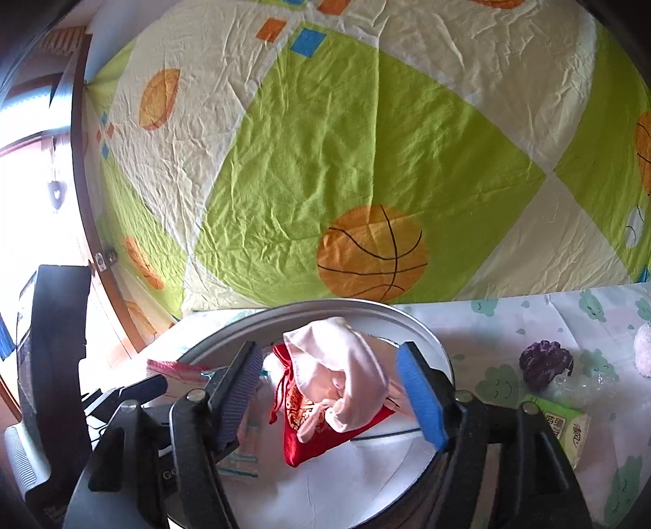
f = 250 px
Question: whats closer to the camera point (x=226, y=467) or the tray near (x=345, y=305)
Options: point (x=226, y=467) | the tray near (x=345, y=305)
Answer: point (x=226, y=467)

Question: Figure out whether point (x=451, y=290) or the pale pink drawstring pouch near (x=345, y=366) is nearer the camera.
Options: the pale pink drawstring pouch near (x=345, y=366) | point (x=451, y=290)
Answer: the pale pink drawstring pouch near (x=345, y=366)

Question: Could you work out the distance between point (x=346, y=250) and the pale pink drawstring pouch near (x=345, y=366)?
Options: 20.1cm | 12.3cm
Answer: 20.1cm

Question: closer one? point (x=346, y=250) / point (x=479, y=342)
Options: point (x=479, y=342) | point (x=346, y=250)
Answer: point (x=479, y=342)

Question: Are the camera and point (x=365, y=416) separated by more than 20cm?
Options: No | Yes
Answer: No

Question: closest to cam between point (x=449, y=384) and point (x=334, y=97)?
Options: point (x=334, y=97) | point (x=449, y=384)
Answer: point (x=449, y=384)

